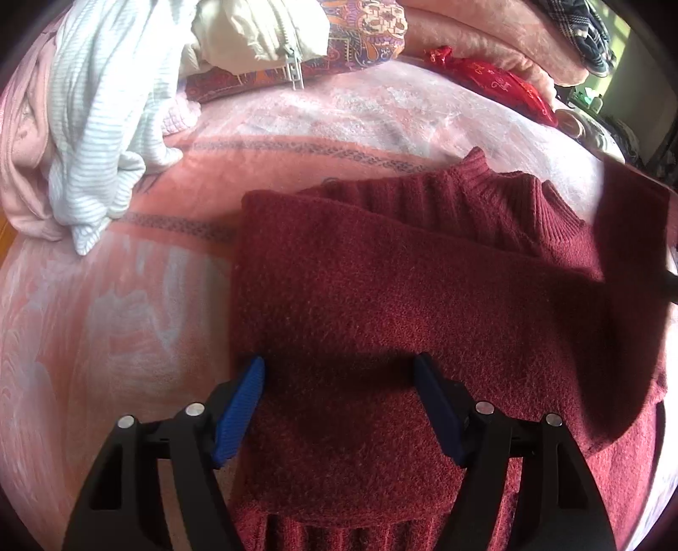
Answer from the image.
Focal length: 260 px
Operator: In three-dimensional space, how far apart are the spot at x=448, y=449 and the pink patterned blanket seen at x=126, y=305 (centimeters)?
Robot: 21.0
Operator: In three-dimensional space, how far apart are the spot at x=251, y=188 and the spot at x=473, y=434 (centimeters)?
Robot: 20.4
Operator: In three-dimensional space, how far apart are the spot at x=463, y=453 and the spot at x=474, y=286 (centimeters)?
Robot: 9.3
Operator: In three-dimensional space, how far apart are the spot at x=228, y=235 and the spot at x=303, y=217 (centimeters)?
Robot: 6.2
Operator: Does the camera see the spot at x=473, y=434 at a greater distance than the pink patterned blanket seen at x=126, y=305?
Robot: no
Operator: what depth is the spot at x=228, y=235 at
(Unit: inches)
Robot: 6.5
